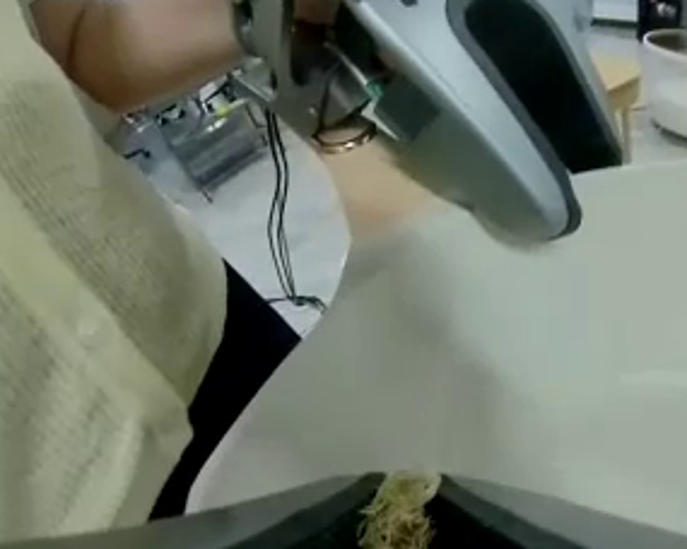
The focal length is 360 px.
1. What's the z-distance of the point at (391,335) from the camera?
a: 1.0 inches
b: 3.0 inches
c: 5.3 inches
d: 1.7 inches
c
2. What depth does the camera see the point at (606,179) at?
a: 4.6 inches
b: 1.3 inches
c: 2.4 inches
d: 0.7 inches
a
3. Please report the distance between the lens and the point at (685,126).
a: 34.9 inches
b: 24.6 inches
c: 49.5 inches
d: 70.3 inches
c
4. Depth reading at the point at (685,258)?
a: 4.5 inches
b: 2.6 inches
a
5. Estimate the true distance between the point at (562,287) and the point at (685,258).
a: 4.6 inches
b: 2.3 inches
b
